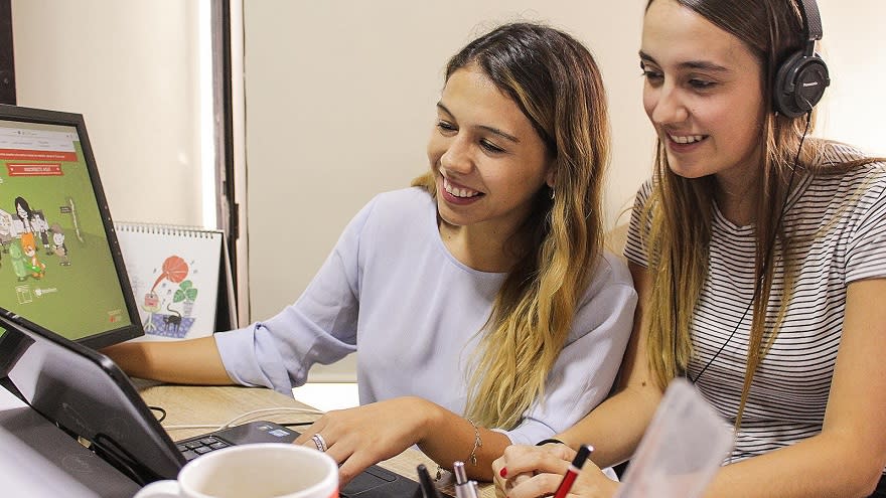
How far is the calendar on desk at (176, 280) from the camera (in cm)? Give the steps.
Opposite edges: (115, 223), (237, 325)
Real span ≈ 25.2 cm
Span in pixels = √((237 − 115)² + (325 − 223)²) = 159 px
Focal length ≈ 760 px
Depth = focal length × real span / span in pixels = 760 × 25.2 / 159 = 120.5 cm
